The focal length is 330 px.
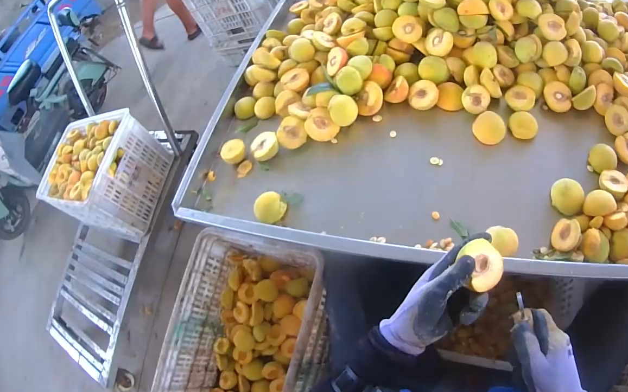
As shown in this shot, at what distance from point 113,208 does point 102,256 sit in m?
0.418

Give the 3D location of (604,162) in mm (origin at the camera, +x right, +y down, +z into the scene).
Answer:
(521, -52, 424)

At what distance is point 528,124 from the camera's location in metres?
0.510

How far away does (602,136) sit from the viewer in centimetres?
48.3

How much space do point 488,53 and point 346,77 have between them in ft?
0.985

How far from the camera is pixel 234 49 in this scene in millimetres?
1243

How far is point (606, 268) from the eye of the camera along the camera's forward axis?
0.338 m

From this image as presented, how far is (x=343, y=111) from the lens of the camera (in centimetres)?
64.1

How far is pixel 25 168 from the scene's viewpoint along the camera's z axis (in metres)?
1.654

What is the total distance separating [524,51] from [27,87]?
2.466 metres

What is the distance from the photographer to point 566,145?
1.630ft

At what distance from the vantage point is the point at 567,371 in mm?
243

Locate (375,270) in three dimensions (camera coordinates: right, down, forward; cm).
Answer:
(9.9, 12.3, 52.7)

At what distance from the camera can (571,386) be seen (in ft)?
0.775

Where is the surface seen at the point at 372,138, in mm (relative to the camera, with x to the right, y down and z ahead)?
(116, -113, 643)
